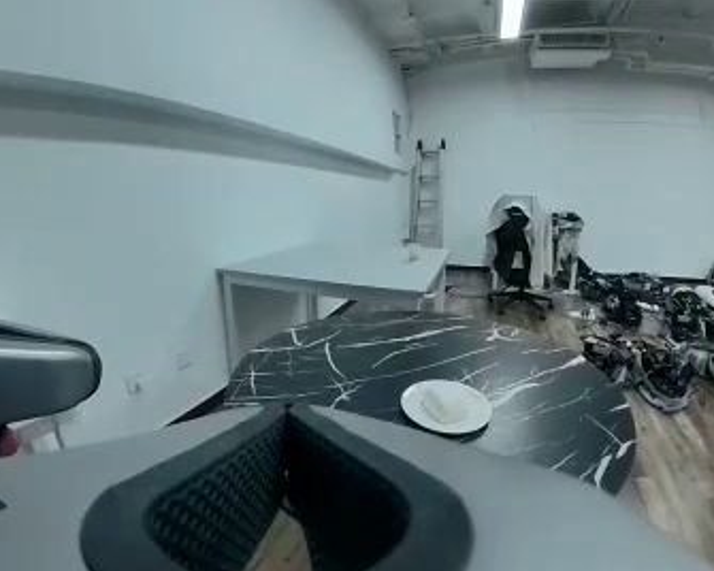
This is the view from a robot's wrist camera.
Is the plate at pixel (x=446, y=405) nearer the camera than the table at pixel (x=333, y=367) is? yes
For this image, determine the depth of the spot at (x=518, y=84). 3.8 m
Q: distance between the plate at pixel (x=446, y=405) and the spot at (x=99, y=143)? 1.3 m
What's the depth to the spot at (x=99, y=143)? 0.8 m
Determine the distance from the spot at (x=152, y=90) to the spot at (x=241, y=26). 0.7 m
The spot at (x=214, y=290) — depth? 1.5 m
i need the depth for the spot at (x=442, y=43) 3.4 m
